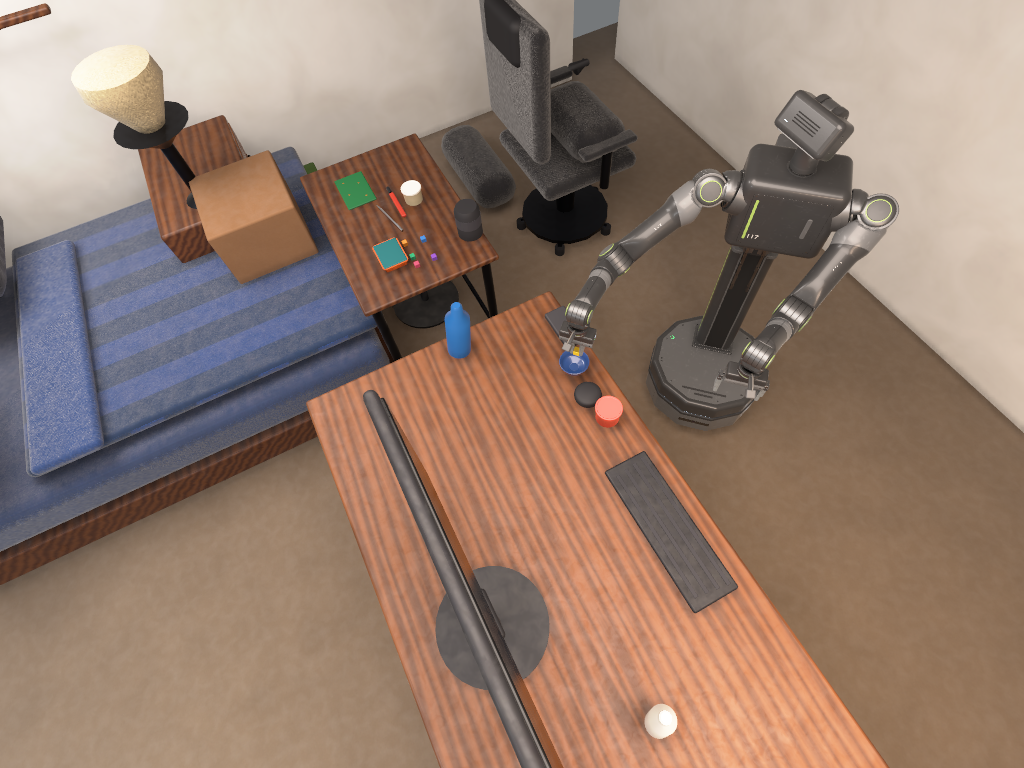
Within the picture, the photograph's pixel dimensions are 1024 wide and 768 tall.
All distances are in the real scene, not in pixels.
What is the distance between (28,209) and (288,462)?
6.979 feet

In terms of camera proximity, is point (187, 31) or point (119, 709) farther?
point (187, 31)

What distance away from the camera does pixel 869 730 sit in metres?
2.086

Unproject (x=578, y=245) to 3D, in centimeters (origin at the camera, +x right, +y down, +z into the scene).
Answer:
(39.8, -83.0, 334.0)

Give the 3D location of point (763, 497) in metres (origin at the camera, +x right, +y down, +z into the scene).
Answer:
(1.143, 0.516, 2.535)

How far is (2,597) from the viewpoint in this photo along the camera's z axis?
2544 millimetres

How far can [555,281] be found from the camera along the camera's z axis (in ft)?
10.561

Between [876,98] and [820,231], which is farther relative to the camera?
[876,98]

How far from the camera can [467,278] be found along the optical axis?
297.6 cm

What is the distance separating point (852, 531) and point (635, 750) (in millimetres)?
1533

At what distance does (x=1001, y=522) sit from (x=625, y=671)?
78.43 inches

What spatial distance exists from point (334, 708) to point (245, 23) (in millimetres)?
3329

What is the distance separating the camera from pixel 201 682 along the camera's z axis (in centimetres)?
231.7

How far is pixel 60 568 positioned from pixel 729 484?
3.127m

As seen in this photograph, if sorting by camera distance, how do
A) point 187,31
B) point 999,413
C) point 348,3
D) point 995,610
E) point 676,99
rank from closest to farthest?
point 995,610 → point 999,413 → point 187,31 → point 348,3 → point 676,99

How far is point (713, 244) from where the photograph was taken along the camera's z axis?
3275 mm

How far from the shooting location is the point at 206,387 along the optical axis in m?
2.405

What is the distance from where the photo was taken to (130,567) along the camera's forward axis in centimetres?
257.2

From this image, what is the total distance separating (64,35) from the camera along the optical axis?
2.621 m

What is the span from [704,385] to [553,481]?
41.27 inches

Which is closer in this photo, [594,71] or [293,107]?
[293,107]

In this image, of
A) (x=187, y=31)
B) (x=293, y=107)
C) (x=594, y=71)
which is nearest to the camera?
(x=187, y=31)

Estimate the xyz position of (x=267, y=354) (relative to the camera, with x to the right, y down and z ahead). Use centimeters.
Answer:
(-108.2, -13.1, 246.8)
